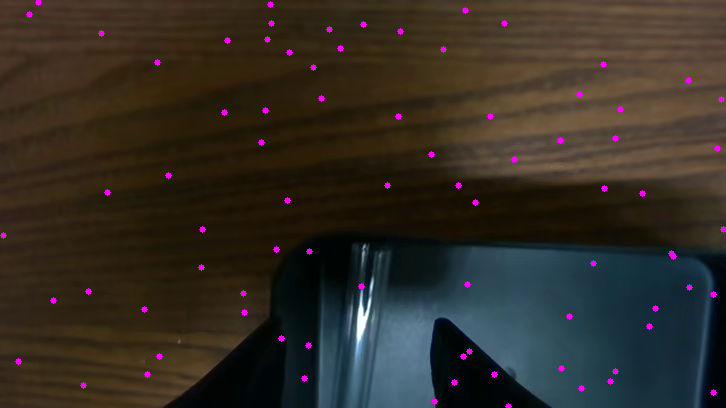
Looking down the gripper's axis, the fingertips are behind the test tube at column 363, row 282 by 0.058 m.
